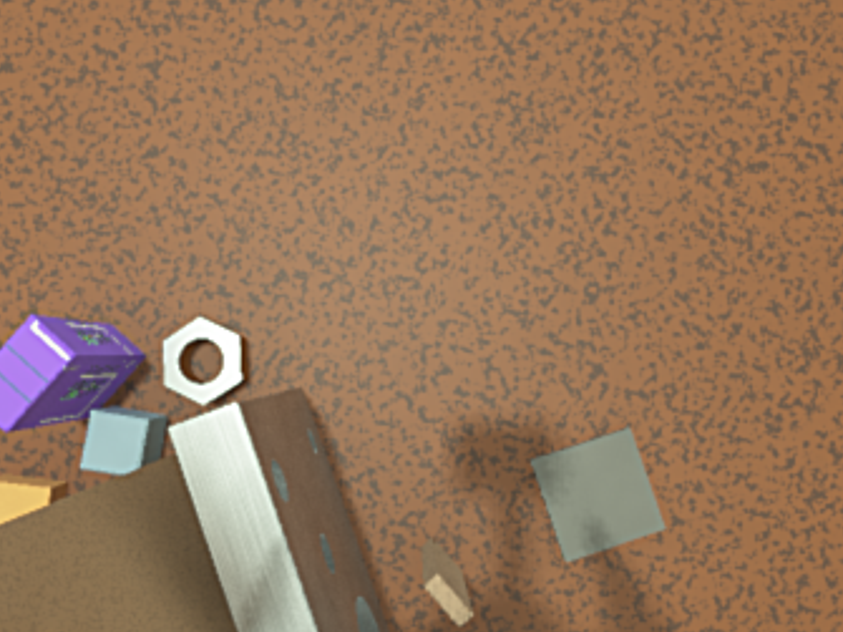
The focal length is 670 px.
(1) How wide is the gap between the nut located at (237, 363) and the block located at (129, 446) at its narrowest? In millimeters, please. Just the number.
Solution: 17
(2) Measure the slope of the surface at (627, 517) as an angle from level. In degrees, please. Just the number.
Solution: 0
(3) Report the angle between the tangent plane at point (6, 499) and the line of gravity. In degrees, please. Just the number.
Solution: 90
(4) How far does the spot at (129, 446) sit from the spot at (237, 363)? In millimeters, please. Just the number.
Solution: 66
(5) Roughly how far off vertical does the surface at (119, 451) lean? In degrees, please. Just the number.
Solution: 90
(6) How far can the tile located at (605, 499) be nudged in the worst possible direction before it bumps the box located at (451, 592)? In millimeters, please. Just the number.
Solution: 53
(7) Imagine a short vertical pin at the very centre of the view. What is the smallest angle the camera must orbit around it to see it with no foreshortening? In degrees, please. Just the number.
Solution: 86
